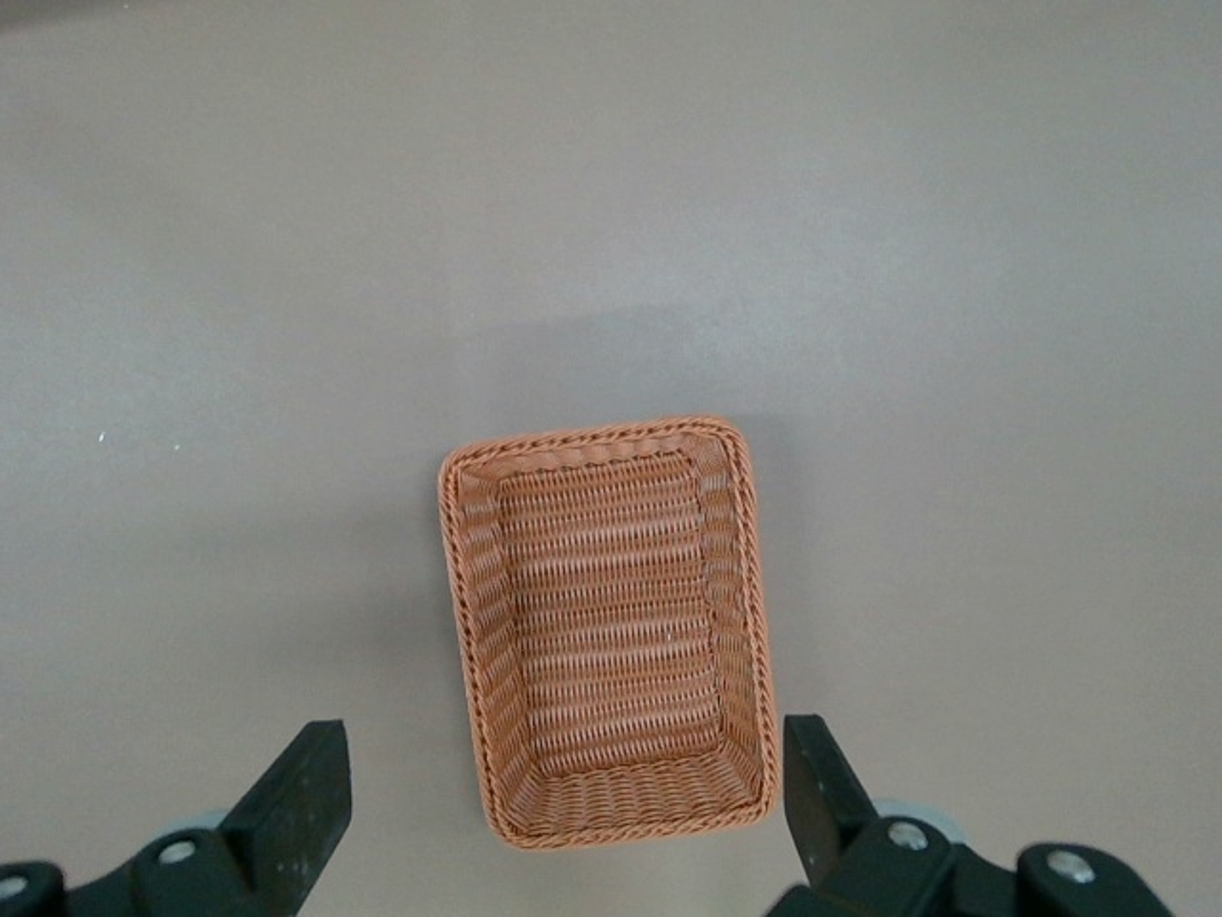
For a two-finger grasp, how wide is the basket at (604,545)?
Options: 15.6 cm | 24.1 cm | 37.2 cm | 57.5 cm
24.1 cm
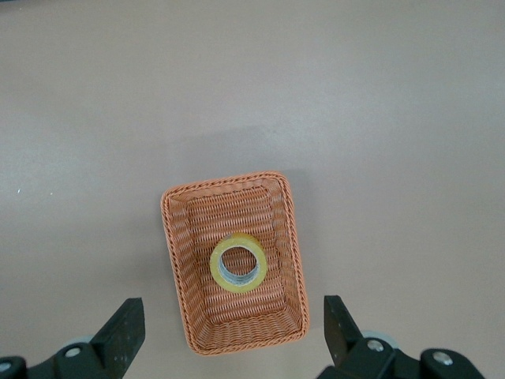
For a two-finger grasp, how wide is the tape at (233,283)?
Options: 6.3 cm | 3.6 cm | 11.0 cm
11.0 cm
